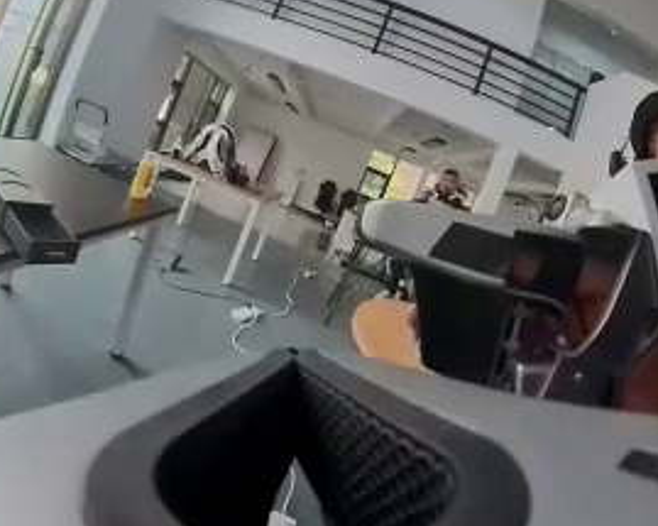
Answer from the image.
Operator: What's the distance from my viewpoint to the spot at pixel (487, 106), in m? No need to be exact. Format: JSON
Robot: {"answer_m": 4.39}
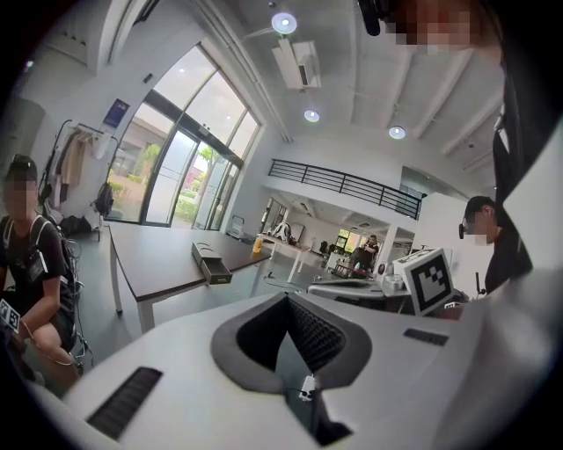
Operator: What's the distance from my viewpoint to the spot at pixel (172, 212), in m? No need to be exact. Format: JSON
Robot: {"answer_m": 2.78}
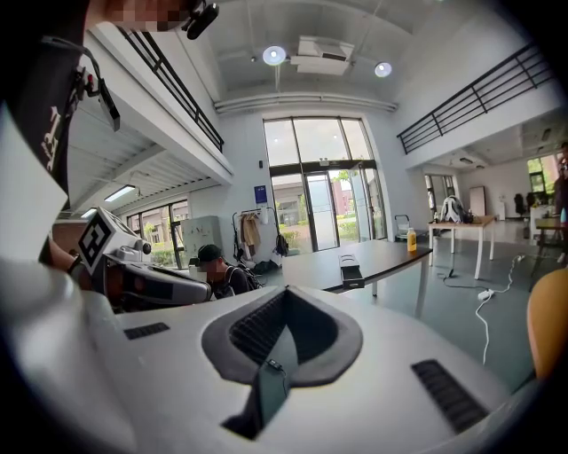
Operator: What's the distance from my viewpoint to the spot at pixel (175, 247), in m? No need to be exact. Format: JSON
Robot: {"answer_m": 3.69}
